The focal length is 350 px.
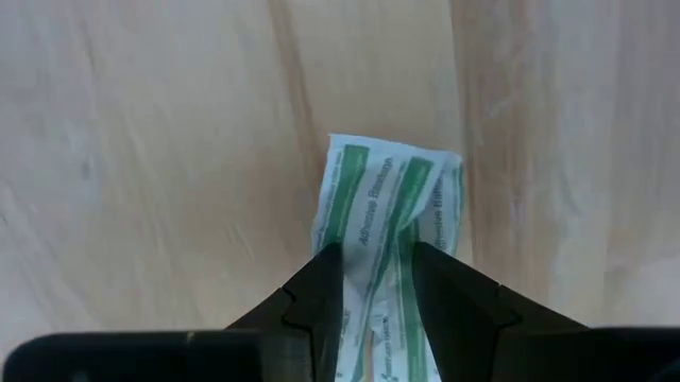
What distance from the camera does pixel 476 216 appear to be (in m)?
0.109

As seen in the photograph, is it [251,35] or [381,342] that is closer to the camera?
[251,35]

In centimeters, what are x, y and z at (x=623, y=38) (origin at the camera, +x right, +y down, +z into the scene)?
(7.9, -4.4, 9.6)

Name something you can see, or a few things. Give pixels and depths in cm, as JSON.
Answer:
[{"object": "pale green-striped bandage wrapper", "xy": [388, 196], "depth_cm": 10.1}]

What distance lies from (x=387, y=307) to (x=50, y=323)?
0.109 m

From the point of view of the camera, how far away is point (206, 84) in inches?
3.63

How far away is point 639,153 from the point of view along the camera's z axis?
0.106m

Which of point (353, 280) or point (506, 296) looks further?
point (353, 280)

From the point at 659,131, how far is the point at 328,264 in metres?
0.109

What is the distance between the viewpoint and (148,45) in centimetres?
8.9

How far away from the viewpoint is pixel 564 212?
0.111 meters

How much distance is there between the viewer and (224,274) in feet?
0.359

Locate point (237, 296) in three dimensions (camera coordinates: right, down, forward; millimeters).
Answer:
(-34, 33, 112)

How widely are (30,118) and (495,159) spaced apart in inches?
5.18

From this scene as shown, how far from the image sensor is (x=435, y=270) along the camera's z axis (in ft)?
0.279

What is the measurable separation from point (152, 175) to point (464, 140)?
9.2cm

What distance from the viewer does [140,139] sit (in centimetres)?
9.5

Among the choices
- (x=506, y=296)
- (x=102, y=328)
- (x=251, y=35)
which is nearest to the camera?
(x=506, y=296)
